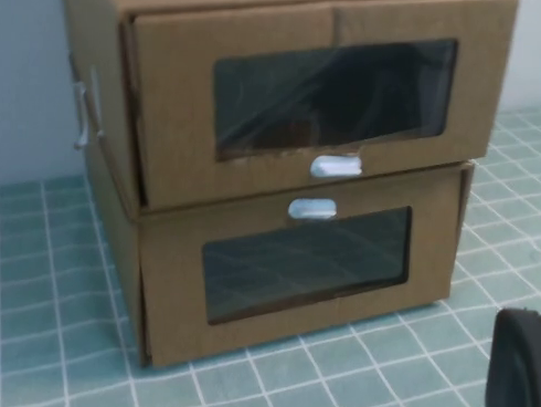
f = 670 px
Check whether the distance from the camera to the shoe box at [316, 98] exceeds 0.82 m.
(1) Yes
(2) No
2

